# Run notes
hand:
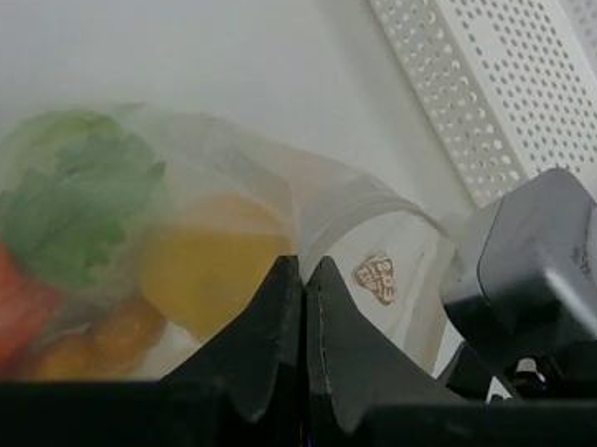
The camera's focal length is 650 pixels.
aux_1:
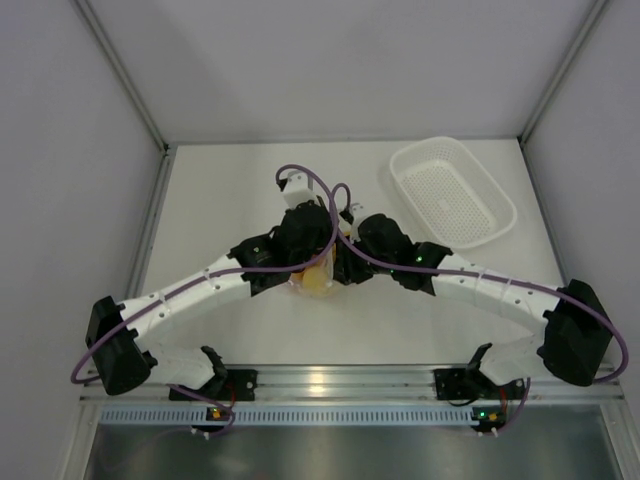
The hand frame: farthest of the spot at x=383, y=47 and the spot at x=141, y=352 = The spot at x=383, y=47
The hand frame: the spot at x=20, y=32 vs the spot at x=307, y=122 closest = The spot at x=20, y=32
